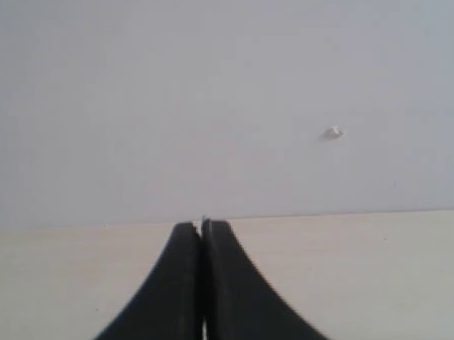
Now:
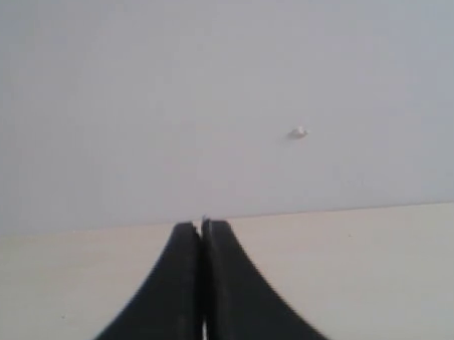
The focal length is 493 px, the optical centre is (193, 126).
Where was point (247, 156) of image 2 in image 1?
[279, 156]
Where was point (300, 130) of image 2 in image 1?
[335, 130]
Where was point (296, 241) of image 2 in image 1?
[328, 242]
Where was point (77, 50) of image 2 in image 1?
[112, 47]
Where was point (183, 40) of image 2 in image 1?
[216, 38]
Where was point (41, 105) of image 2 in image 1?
[76, 101]
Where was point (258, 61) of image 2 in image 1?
[292, 60]
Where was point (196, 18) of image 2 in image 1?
[230, 16]
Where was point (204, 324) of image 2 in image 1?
on the gripper
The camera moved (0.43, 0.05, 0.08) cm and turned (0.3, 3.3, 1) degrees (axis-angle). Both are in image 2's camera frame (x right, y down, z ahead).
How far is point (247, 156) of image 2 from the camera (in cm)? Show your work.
Same point in image 1: (279, 156)
Lens distortion: small
Corrected for the turn = (279, 156) rotated by (-0.3, -3.3, -1) degrees = (251, 157)
Shift in x = 251 - 247 = 4 px, too small to triangulate
Depth ≈ 70.3 cm
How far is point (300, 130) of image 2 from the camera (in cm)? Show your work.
Same point in image 1: (335, 130)
Lens distortion: small
Corrected for the turn = (335, 130) rotated by (-0.3, -3.3, -1) degrees = (305, 130)
Shift in x = 305 - 300 = 5 px, too small to triangulate
Depth ≈ 69.1 cm
